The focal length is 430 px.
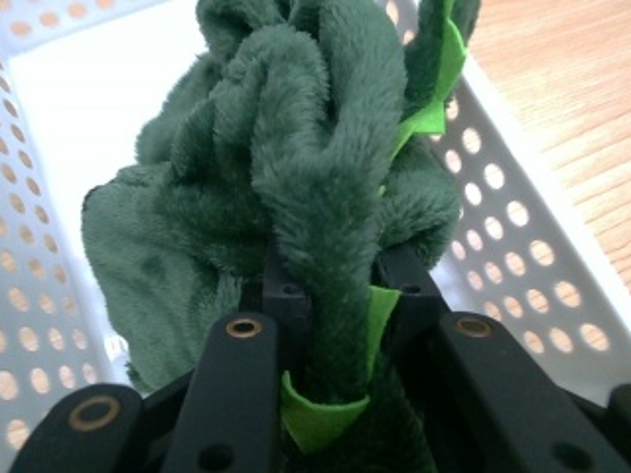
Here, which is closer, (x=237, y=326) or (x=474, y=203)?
(x=237, y=326)

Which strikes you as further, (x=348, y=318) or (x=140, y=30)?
(x=140, y=30)

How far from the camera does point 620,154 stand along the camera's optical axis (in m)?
0.22

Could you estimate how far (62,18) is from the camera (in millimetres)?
203

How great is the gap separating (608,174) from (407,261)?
179 mm

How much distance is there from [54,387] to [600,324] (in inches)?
6.71

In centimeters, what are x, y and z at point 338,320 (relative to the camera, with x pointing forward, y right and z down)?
(8.0, 0.4, 1.6)

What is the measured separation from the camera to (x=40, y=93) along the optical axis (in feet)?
0.67

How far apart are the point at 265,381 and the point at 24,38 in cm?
23.0

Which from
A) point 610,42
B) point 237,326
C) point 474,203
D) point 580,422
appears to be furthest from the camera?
point 610,42

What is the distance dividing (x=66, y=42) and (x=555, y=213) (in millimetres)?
234

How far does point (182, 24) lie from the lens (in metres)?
0.22

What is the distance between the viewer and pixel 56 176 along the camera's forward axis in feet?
0.64

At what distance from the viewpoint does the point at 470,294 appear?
0.19m

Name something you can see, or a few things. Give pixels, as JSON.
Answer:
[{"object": "fluffy dark-green plush cloth", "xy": [286, 168]}]

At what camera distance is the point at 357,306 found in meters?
0.08

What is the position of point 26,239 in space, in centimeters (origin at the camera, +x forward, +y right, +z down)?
(15.8, -11.1, 0.1)

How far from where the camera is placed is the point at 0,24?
0.19 m
